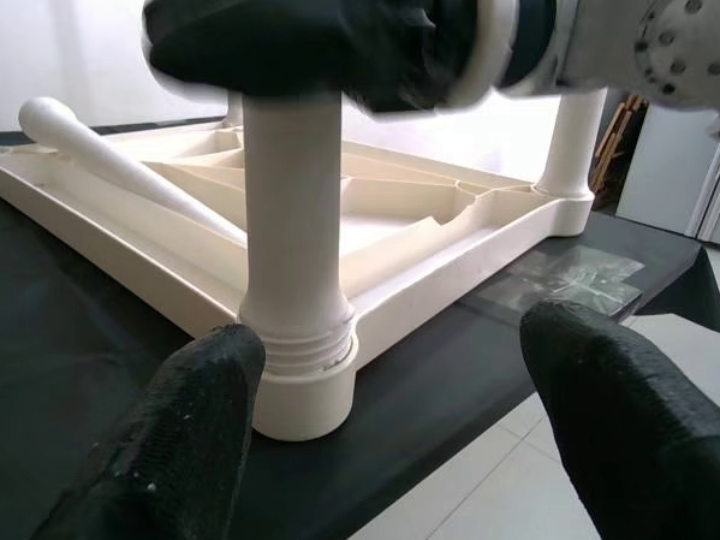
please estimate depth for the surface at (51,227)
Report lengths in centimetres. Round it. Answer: 40
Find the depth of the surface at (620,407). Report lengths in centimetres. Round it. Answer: 7
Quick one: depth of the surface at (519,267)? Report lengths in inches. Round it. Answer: 16
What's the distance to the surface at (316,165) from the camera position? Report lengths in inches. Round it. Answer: 7
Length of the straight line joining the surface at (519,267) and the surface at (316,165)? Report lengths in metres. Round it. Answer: 0.28
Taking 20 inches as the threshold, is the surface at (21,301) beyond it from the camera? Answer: No
